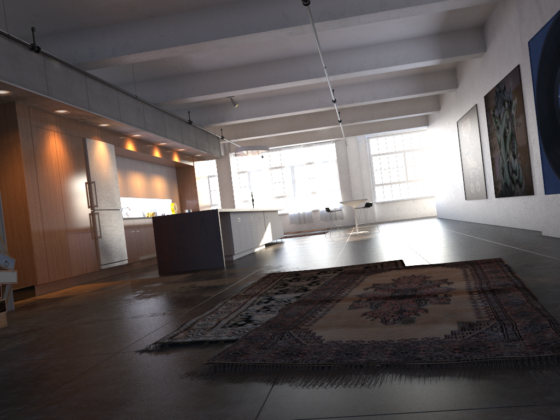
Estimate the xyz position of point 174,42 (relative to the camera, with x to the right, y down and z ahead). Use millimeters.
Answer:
(-1927, -2705, 7372)

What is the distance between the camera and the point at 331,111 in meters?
15.7

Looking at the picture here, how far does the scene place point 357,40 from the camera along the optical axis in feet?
31.1

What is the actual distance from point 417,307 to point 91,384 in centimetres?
191

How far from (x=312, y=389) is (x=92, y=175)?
752 centimetres

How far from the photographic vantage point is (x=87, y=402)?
6.85ft

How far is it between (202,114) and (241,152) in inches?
59.3

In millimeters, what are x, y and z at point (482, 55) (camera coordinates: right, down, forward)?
(3663, -3325, 9755)

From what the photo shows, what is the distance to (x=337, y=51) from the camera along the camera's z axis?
9.92 m

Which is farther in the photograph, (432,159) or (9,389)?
(432,159)

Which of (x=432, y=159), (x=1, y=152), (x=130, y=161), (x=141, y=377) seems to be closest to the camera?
(x=141, y=377)

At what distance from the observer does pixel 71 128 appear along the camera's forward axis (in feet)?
26.2

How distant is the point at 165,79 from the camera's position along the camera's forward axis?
10.4m

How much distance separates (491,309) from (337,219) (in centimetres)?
1844

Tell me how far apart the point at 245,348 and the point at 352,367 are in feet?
2.12

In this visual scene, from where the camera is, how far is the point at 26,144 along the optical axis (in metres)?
6.84

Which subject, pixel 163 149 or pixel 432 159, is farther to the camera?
pixel 432 159

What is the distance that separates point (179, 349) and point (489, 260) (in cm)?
330

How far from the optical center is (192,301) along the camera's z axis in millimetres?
4601

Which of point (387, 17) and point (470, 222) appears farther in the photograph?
point (470, 222)

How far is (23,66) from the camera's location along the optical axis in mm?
6215

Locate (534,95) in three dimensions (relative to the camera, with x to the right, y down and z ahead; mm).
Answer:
(3206, -1720, 6656)

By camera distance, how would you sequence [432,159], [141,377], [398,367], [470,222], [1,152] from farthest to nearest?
[432,159]
[470,222]
[1,152]
[141,377]
[398,367]
